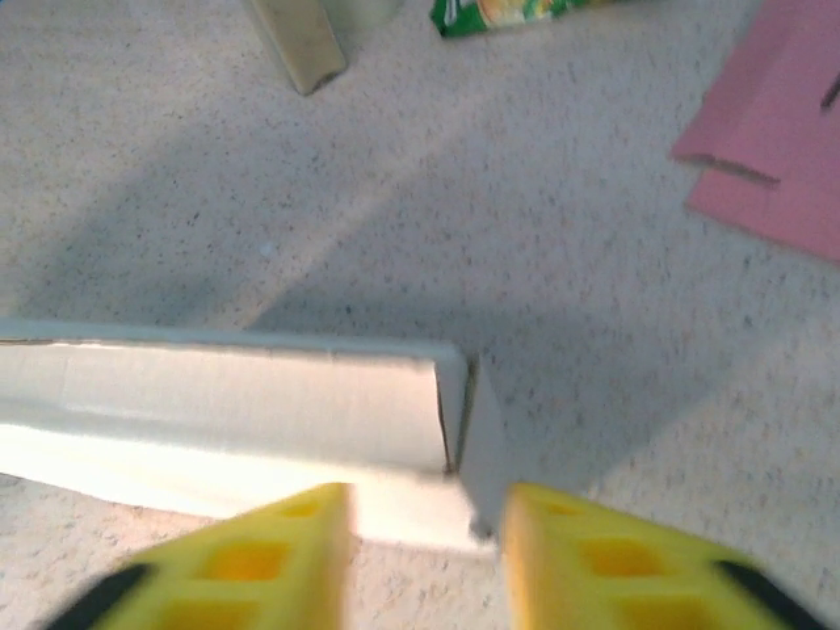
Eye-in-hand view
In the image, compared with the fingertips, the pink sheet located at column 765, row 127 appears higher.
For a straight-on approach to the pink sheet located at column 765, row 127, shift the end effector 16.6 cm to the right and 4.7 cm up.
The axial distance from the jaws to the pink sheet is 19.8 cm.
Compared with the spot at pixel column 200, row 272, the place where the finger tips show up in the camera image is lower.
